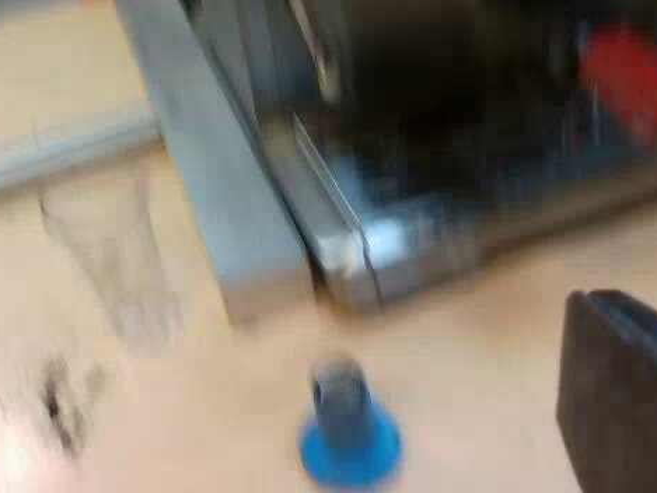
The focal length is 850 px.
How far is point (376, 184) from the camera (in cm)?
48.7
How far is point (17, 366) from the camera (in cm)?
50.3
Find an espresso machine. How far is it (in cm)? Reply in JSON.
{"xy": [426, 2], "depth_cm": 51.1}
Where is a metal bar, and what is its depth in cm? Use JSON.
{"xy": [80, 143], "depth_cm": 61.3}
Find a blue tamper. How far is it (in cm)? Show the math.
Location: (350, 447)
Edge pixels: (306, 422), (394, 422)
Apparent size = 394 - 306 = 88 px
Actual size ≈ 4.3 cm
Distance = focal length * actual size / apparent size = 850 * 4.3 / 88 = 41.5 cm
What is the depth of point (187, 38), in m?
0.637
